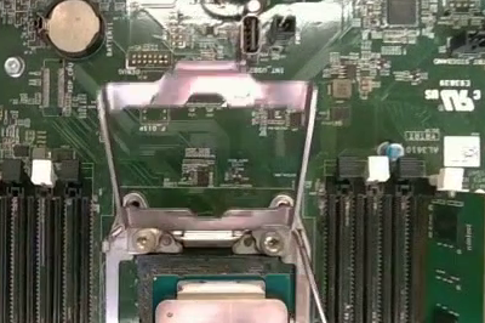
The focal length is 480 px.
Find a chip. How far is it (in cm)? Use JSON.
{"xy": [400, 5], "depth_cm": 17.9}
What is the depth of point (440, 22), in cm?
17.9
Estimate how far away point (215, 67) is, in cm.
18.0
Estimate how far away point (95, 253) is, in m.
0.179
